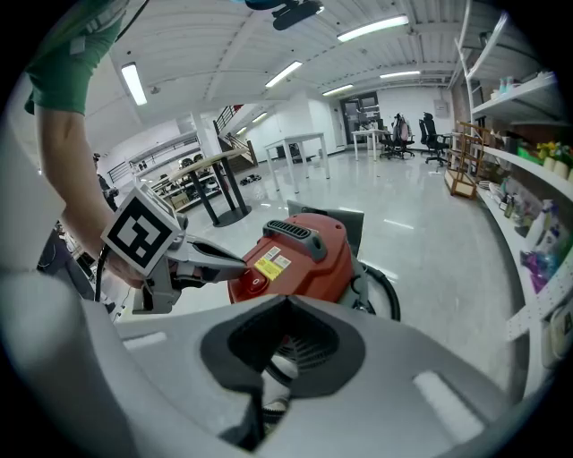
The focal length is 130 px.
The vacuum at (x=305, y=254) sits 22 cm from the camera.
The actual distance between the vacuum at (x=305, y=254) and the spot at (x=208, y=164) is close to 138 cm.
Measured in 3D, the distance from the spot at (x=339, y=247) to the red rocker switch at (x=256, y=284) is 15 cm.
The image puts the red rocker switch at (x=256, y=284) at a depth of 21 cm.
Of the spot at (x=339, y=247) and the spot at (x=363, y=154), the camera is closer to the spot at (x=339, y=247).
